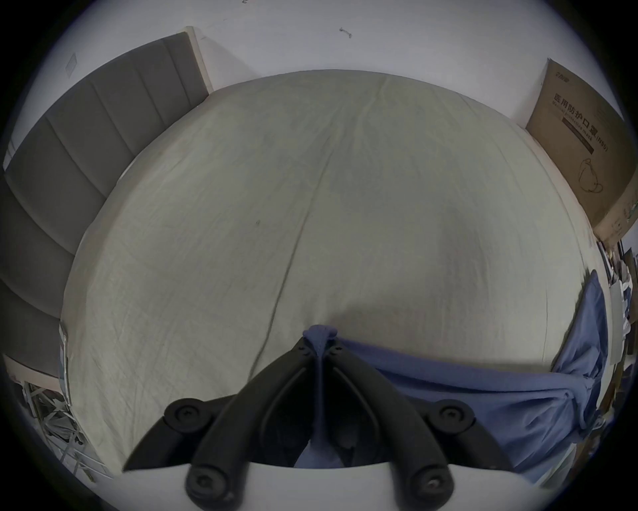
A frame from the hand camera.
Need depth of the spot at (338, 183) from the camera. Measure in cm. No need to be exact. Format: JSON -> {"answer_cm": 17}
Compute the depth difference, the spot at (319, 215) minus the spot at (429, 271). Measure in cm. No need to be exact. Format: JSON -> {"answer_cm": 3}
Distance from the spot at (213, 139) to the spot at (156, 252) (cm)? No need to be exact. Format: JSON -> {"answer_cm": 21}
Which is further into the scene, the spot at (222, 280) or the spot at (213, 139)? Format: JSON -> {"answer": "spot at (213, 139)"}
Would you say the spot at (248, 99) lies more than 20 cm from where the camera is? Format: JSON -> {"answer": true}
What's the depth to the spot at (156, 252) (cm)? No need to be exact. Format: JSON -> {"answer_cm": 15}
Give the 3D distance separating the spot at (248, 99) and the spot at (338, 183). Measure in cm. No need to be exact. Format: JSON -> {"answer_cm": 40}
